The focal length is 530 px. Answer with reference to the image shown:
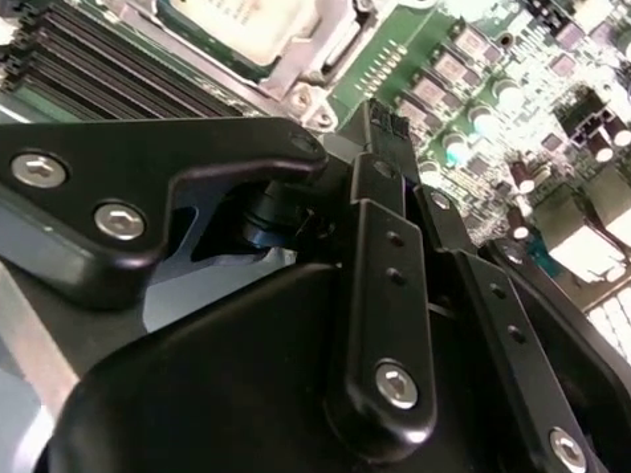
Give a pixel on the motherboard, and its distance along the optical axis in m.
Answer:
(537, 36), 0.172 m

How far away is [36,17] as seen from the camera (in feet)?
0.575

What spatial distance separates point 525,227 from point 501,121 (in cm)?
4.5

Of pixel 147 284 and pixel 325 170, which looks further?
pixel 325 170

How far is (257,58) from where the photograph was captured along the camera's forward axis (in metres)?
0.178

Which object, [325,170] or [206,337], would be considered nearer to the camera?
[206,337]

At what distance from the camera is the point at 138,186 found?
0.083m

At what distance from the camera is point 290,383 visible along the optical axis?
0.071 metres

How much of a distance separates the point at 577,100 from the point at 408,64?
62 mm

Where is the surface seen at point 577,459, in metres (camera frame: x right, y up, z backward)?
(0.037, -0.032, -0.072)

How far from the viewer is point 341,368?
6.9 cm

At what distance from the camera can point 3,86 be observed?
188mm

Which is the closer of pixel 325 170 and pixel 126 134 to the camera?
pixel 126 134

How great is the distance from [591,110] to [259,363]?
0.524 ft

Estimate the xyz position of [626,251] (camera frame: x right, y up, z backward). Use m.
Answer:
(0.114, -0.005, -0.188)

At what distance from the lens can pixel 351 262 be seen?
91 mm

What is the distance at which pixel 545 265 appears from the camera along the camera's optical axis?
8.60 inches
